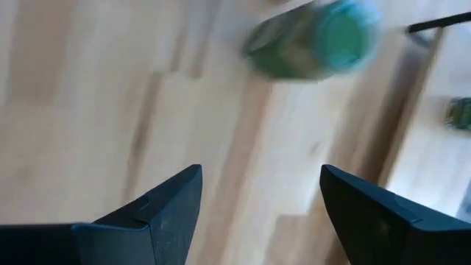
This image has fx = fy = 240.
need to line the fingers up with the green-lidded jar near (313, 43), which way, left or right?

right

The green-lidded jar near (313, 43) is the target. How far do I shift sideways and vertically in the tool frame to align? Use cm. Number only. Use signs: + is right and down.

3.4, -5.7

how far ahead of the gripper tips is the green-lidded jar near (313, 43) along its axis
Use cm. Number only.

6.0

